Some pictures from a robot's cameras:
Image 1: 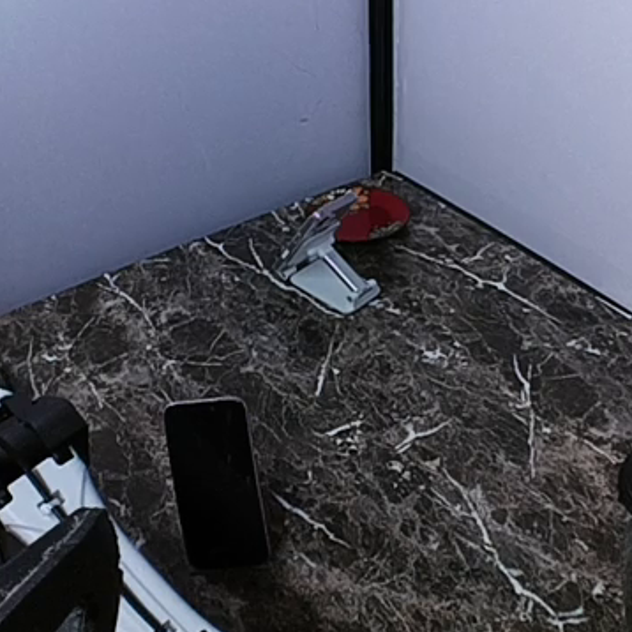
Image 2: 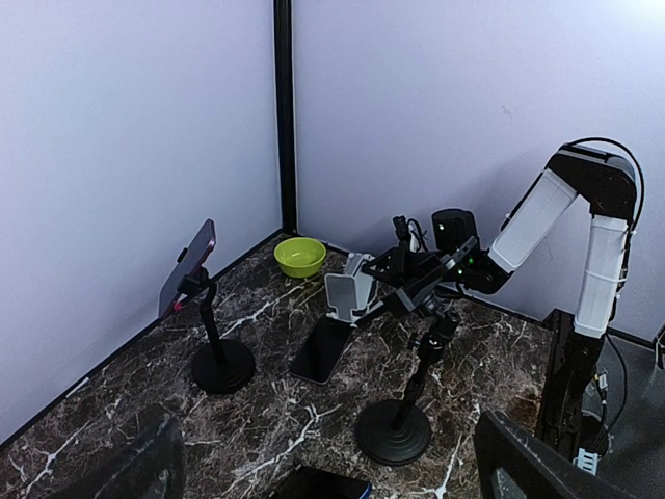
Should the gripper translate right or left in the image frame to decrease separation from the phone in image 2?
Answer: left
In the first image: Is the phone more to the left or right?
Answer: left
